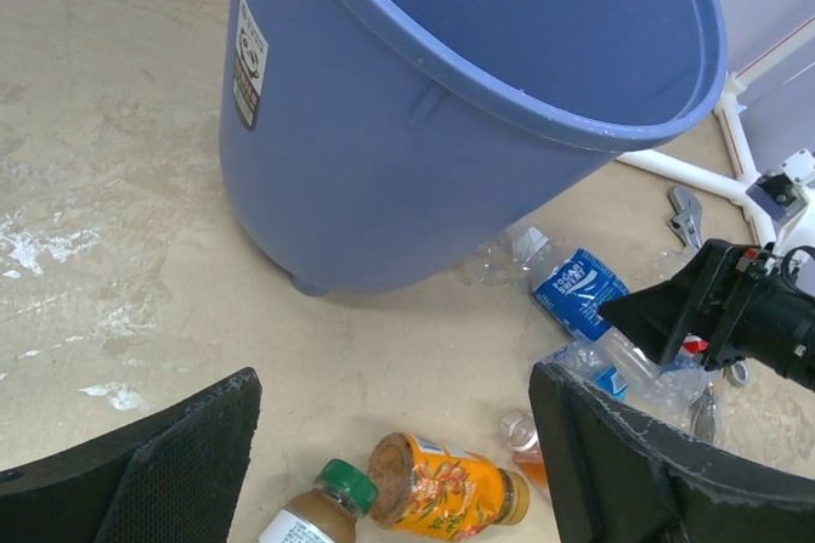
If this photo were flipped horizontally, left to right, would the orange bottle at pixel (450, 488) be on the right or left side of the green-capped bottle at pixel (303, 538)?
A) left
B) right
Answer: A)
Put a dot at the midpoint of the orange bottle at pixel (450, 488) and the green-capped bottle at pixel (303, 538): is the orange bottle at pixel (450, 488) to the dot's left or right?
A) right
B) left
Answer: A)
